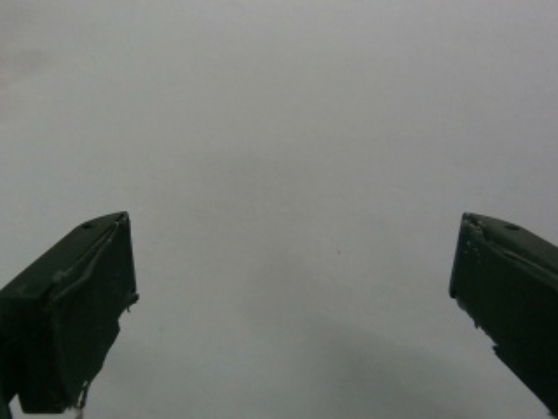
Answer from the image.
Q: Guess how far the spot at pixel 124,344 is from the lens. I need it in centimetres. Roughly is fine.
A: 13cm
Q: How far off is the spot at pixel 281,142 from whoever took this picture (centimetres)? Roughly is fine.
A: 19cm
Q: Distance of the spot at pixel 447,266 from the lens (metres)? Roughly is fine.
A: 0.15m
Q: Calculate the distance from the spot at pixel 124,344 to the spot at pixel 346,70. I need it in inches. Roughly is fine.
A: 7in
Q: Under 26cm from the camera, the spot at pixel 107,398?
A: Yes
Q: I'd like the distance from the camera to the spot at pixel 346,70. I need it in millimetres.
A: 225mm
